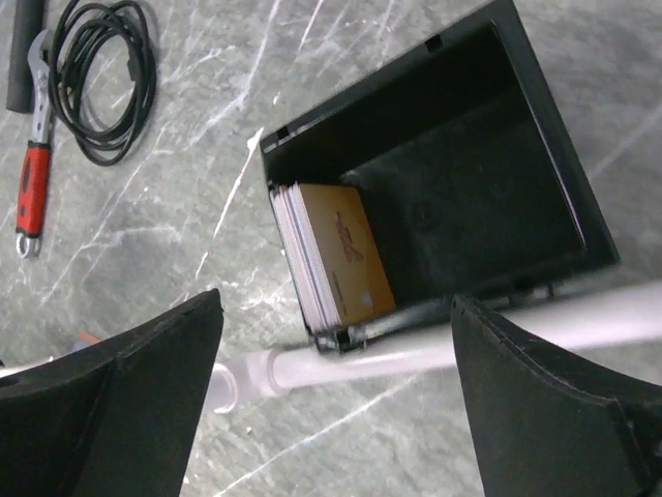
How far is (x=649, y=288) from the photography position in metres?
0.209

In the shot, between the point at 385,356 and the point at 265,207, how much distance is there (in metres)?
0.151

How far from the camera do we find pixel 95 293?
47.2 centimetres

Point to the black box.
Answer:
(525, 114)

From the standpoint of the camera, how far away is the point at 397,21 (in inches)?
11.49

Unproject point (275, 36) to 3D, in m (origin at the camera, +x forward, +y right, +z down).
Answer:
(0.347, -0.042, -0.164)

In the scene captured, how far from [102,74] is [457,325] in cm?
47.5

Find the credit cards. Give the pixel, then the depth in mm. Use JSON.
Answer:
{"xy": [344, 259], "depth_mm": 269}

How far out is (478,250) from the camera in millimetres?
261

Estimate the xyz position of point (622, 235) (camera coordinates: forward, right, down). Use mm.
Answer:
(223, 150, -7)

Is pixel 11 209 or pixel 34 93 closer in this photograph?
pixel 34 93

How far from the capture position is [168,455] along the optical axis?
109 millimetres

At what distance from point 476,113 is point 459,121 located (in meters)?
0.011

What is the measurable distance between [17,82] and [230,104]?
0.325 metres

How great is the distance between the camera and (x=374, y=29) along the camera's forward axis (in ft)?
0.987

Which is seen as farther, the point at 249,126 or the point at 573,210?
the point at 249,126

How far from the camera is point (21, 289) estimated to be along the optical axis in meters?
0.559

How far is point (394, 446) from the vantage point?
292mm

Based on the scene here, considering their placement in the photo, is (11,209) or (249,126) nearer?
(249,126)
